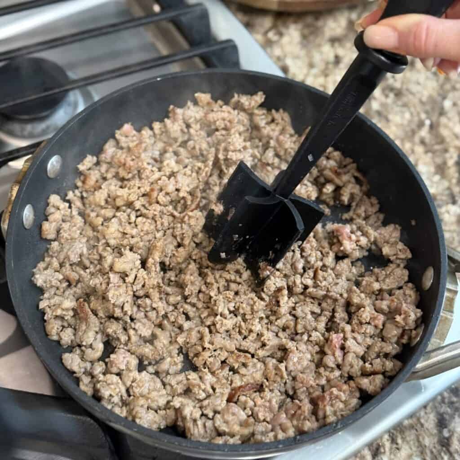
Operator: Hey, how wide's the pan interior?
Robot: 284 mm
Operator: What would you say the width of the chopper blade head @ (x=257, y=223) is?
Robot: 75 mm
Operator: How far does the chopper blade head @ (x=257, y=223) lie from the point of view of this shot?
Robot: 507 mm
